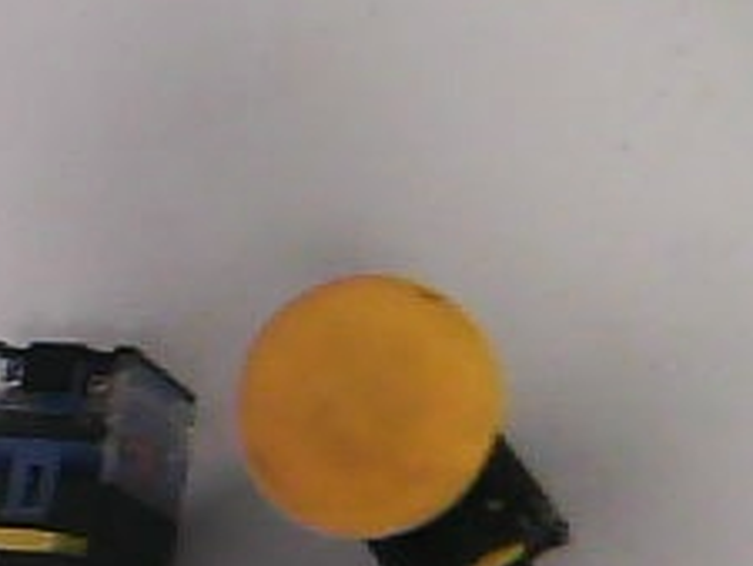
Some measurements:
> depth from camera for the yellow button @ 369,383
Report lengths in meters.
roughly 0.235 meters
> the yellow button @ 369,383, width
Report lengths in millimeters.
roughly 39 millimeters
